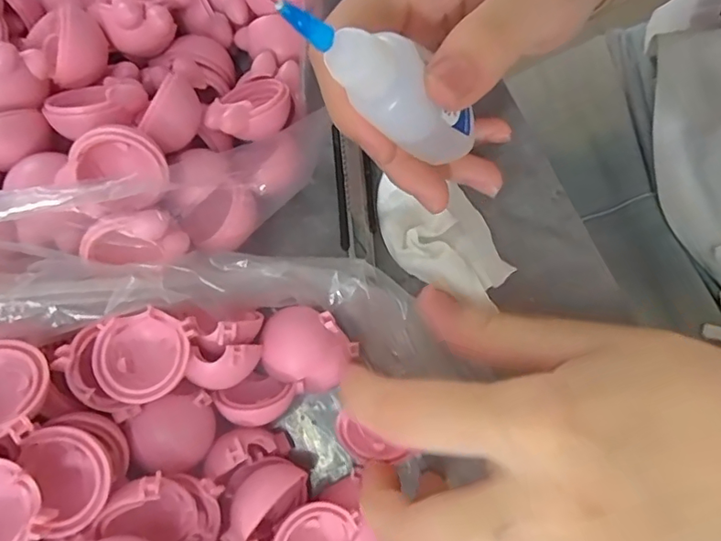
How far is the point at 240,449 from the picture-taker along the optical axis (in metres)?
0.177

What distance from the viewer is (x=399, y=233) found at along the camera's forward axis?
0.216m

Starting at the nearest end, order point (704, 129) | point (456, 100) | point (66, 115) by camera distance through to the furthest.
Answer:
point (456, 100)
point (66, 115)
point (704, 129)

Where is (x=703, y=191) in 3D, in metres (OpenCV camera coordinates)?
(0.217, -0.050, 0.337)

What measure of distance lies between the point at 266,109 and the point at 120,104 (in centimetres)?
5.0

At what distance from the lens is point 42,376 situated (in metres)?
0.154

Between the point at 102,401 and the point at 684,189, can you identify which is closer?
the point at 102,401

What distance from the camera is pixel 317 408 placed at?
0.207 m

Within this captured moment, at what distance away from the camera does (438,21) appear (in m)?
0.176

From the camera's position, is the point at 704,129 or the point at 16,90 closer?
the point at 16,90

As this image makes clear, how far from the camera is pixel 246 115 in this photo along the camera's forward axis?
19.4cm

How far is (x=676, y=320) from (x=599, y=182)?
10.9 cm

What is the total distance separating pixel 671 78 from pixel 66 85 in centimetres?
36.1

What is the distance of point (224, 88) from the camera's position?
217 mm

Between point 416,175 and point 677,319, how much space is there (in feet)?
0.875

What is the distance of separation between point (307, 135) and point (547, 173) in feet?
0.336

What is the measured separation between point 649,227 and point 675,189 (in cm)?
2.9

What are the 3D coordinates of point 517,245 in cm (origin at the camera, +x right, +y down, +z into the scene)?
(6.5, -1.0, 22.0)

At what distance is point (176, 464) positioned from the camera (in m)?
0.175

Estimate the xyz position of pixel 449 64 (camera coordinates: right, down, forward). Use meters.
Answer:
(0.026, -0.060, 0.155)

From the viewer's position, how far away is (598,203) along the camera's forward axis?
0.382 meters

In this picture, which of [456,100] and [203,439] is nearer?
[456,100]

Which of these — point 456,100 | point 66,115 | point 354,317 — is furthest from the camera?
point 354,317
